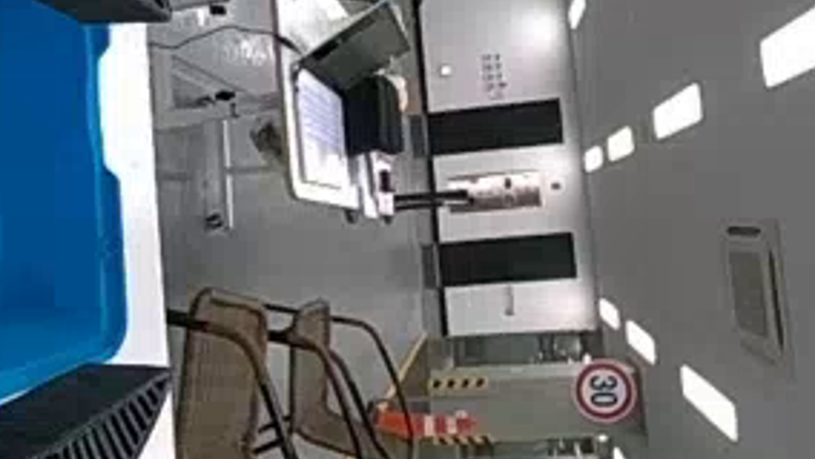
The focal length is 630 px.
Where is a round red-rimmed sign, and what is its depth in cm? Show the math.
Position in the image: (604, 388)
Endpoints: (605, 362), (605, 423)
Apparent span = 423 − 362 = 61 px
Actual span ≈ 46.7 cm
Distance from the camera = focal length × actual span / apparent span = 630 × 46.7 / 61 = 482.3 cm
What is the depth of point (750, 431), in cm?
437.8
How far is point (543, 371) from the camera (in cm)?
798.7
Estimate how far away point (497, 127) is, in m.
8.835
